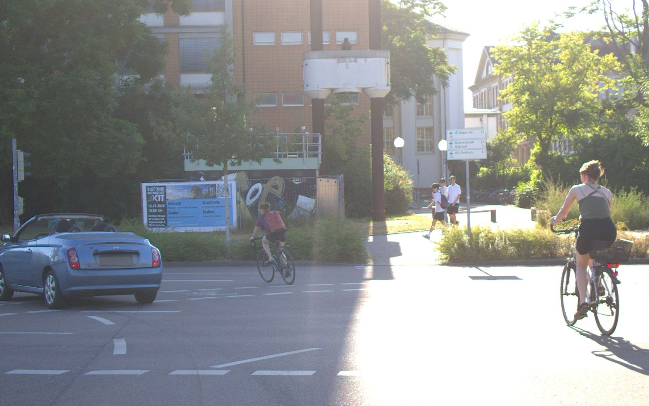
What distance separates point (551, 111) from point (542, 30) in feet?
16.6

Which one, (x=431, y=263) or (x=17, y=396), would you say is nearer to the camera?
(x=17, y=396)

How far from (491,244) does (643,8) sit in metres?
36.4

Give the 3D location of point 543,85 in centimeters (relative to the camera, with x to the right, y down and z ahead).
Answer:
(1247, -634, 6539)

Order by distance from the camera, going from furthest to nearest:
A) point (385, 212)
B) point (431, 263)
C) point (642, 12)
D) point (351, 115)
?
1. point (642, 12)
2. point (351, 115)
3. point (385, 212)
4. point (431, 263)

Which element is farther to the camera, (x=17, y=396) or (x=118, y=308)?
(x=118, y=308)

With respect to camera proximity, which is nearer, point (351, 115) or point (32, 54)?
point (32, 54)

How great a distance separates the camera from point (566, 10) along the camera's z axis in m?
60.9

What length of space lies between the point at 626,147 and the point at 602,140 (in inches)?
54.5

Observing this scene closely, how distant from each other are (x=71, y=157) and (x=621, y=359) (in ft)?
111

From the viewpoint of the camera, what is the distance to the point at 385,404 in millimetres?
7970

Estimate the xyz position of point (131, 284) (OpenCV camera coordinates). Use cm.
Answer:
(-271, 120, 1647)

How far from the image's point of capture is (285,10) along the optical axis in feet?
225

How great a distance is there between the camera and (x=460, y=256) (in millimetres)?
29484

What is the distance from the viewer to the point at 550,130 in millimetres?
65878

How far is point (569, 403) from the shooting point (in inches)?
311

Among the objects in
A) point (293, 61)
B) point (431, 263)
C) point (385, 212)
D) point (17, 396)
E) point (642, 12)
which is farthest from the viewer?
point (293, 61)

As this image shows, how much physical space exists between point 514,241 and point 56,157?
64.4ft

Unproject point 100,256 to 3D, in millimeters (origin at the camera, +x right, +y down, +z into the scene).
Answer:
(-3123, 814, 16328)

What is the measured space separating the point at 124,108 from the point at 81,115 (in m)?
1.66

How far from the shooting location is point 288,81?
68511mm

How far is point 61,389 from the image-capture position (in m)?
8.85

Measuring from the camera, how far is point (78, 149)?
41.8m
